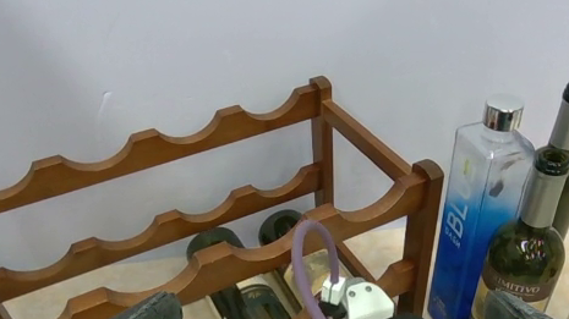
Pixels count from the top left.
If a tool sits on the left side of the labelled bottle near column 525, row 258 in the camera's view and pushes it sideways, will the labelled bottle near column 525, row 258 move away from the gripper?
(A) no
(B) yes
B

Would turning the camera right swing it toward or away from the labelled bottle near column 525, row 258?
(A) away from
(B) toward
B

